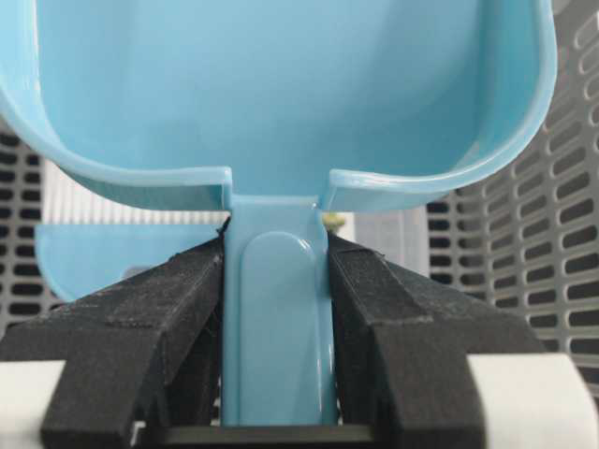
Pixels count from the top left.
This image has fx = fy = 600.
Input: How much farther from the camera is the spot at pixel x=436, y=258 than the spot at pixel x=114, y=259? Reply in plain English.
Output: Along the depth axis, the spot at pixel x=436, y=258 lies beyond the spot at pixel x=114, y=259 by 7 centimeters.
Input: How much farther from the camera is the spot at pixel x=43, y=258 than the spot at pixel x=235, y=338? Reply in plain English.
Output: Along the depth axis, the spot at pixel x=43, y=258 lies beyond the spot at pixel x=235, y=338 by 21 centimeters.
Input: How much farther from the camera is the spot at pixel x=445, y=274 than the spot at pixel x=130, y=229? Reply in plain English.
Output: Along the depth axis, the spot at pixel x=445, y=274 lies beyond the spot at pixel x=130, y=229 by 6 centimeters.
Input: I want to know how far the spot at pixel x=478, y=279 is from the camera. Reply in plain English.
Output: Measured from the camera, the spot at pixel x=478, y=279 is 41 centimeters away.
